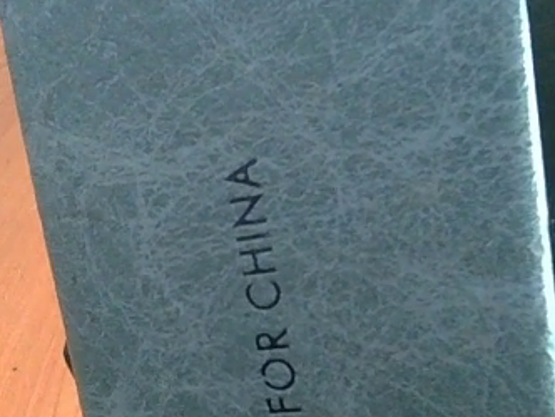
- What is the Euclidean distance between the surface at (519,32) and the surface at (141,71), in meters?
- 0.04 m or so.
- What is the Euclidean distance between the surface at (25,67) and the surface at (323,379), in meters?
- 0.05 m or so.
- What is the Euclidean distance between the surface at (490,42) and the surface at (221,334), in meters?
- 0.04 m or so.
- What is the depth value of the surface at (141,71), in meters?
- Roughly 0.08 m.
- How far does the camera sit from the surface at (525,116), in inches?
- 3 in.
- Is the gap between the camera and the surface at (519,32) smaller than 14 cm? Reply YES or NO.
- YES.
